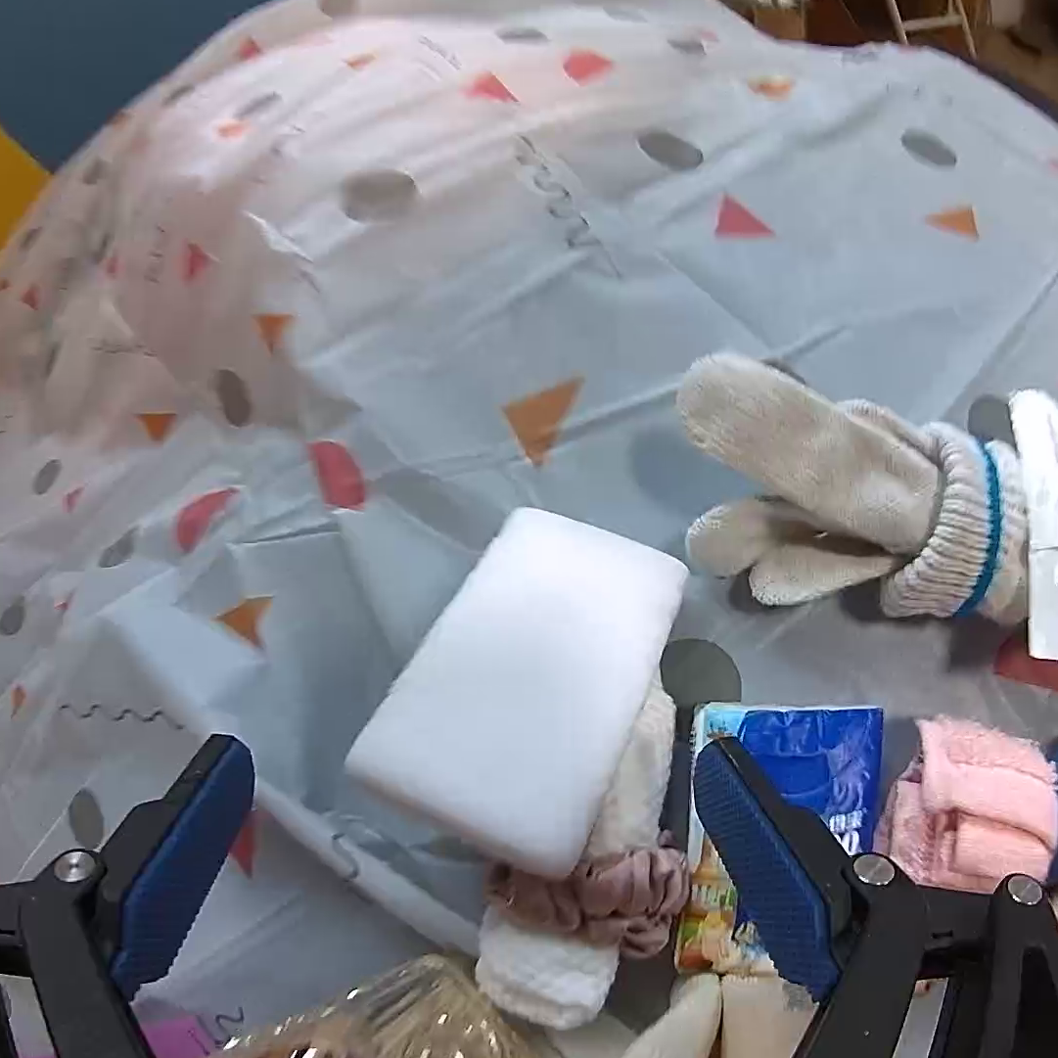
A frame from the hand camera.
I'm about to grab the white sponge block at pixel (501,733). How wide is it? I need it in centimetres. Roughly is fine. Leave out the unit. 6
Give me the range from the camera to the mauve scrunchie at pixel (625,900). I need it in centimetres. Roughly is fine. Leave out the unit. 12
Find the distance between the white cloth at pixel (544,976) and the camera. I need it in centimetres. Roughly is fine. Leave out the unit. 12
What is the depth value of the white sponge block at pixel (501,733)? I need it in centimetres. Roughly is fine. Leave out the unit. 14
